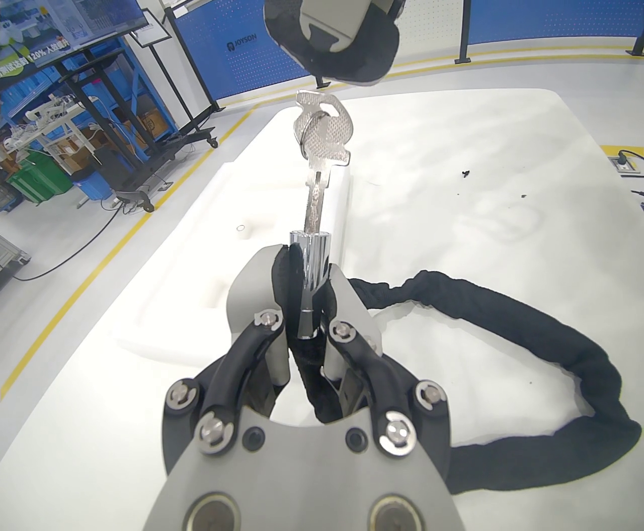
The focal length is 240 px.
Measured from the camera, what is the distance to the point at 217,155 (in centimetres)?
220.6

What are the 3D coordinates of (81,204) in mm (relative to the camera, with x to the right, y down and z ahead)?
(-2416, -693, 2431)

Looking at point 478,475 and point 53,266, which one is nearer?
point 478,475

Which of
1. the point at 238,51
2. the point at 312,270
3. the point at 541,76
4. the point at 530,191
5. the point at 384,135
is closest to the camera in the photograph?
the point at 312,270

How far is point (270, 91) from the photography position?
2912 millimetres

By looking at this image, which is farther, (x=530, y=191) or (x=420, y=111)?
(x=420, y=111)

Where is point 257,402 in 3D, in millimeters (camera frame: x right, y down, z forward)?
(-17, 44, 80)

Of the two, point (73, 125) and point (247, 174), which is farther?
point (73, 125)

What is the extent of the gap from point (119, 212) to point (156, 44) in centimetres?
203.6

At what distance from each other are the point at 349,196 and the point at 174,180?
7.480 feet

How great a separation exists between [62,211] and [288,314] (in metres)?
3.789

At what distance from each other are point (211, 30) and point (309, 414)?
12.449 feet

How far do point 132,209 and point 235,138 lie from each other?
1172 mm

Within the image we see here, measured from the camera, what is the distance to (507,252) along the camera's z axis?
0.753ft

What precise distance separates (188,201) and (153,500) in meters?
1.905

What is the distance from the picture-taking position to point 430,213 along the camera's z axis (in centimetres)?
28.5

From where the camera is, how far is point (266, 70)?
8.946 ft

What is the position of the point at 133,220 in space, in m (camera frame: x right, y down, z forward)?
(-1.374, -0.387, 1.842)

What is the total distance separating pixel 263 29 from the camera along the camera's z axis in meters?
2.388

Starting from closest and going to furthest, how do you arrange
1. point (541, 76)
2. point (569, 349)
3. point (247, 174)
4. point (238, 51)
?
point (569, 349)
point (247, 174)
point (541, 76)
point (238, 51)

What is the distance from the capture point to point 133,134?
7.388 ft

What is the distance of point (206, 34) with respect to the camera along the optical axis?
2555mm

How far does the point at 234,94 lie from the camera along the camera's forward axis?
120.52 inches
